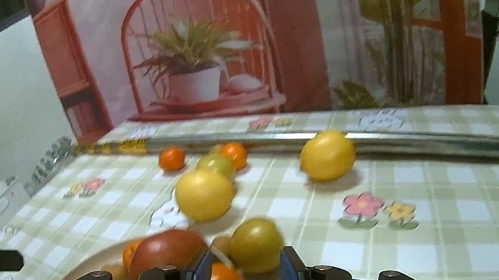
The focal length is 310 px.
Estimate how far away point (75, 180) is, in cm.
51.8
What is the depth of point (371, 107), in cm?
69.4
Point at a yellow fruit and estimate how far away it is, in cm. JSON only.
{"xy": [202, 193], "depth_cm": 31.5}
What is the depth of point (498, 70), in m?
0.698
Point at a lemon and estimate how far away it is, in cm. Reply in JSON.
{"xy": [327, 155], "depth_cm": 32.5}
